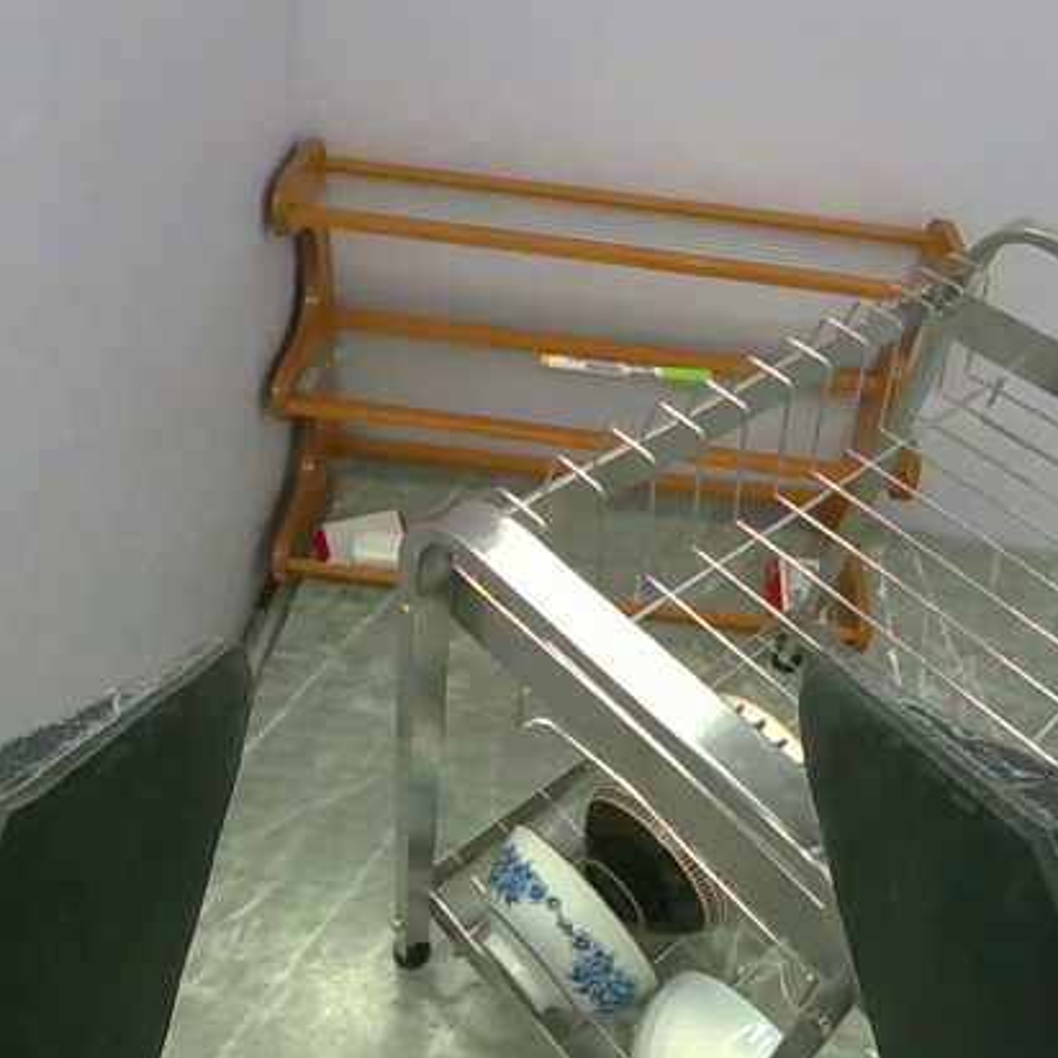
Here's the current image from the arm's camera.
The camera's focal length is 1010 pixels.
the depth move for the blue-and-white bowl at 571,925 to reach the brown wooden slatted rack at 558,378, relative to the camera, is farther
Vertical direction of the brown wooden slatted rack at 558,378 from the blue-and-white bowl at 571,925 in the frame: up
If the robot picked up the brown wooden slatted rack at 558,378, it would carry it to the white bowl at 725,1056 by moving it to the right in the frame.
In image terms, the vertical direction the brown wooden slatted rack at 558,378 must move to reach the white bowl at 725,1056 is down.
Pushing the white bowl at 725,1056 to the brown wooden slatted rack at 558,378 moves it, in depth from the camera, farther
